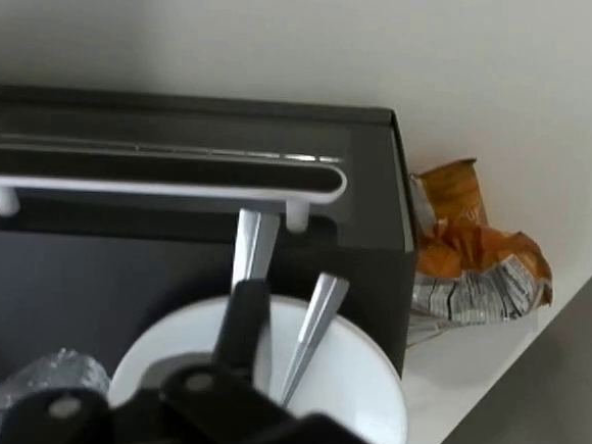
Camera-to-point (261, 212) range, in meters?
0.376
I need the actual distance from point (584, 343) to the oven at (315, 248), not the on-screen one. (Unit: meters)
1.121
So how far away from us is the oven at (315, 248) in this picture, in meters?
0.399
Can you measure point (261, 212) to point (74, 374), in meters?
0.128
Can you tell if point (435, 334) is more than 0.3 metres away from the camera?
yes
